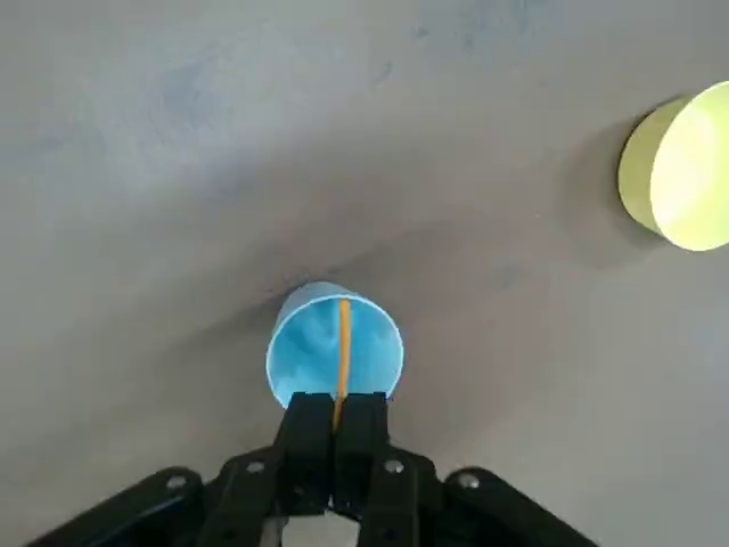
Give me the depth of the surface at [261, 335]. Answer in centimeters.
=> ~31.5 centimeters
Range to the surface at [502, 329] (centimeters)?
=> ~36.2 centimeters
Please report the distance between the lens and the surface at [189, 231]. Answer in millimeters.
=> ~283 millimeters
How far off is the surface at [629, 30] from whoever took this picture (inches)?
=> ~12.3 inches
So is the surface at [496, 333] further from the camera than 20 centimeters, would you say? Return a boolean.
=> true
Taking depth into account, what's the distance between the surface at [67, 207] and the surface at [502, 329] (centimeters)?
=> ~31.9 centimeters
